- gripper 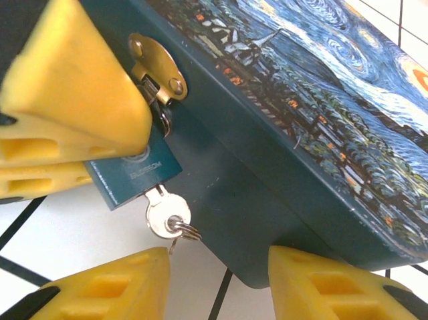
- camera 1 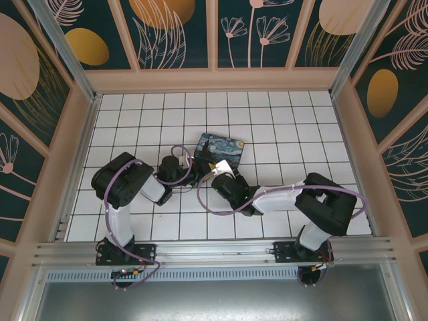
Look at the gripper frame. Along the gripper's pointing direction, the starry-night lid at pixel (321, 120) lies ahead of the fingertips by 0.006m.
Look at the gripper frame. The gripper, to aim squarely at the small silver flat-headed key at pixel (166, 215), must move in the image up.
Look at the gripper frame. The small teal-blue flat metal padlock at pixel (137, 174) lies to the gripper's left.
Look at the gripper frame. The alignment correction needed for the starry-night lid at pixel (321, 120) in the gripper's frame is 0.029m to the right and 0.049m up.
